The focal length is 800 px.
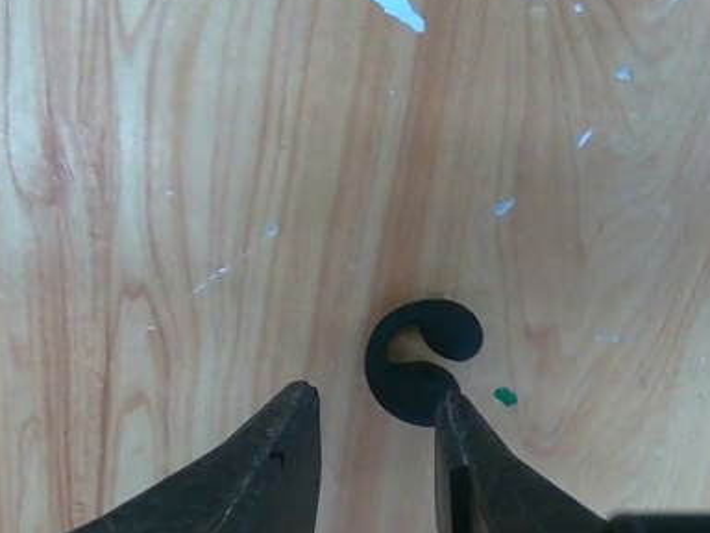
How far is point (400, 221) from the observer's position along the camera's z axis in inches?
6.37

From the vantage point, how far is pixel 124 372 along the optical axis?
0.167m

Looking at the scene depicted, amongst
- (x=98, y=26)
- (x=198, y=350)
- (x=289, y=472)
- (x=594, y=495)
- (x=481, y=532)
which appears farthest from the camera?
(x=594, y=495)

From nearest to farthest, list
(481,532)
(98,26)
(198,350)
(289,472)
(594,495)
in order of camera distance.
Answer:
(481,532), (289,472), (98,26), (198,350), (594,495)

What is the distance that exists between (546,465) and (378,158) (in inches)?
3.31

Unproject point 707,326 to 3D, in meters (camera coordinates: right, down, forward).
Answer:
(0.081, 0.014, 0.176)

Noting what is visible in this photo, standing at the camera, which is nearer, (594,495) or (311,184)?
(311,184)

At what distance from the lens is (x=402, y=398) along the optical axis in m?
0.171

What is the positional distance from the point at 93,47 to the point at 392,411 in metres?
0.093

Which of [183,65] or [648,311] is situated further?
[648,311]

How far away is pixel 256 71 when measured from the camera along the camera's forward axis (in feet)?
0.493

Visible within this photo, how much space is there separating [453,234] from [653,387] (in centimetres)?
6.2

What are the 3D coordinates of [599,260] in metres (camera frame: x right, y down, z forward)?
(0.053, -0.001, 0.168)

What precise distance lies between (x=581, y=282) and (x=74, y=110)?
0.351ft

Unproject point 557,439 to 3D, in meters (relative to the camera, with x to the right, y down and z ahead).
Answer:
(0.048, 0.041, 0.182)

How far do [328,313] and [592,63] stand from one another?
73 mm

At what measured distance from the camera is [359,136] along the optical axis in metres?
0.156

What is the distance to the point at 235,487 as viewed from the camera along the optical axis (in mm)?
97

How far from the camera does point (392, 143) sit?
15.7cm

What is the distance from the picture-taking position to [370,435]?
17.7cm

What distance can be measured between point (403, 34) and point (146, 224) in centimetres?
6.1

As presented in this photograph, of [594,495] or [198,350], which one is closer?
[198,350]

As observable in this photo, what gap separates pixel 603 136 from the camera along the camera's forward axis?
0.524 feet
